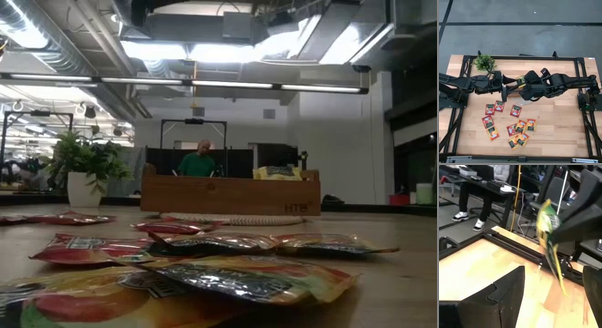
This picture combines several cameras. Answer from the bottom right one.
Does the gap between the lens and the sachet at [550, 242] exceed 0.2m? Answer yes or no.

No

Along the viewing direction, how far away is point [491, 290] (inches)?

2.8in

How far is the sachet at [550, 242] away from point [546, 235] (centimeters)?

0.9cm

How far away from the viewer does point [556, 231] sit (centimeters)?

14.6cm

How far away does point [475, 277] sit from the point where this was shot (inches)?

20.4in

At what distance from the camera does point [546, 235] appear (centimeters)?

14.2cm

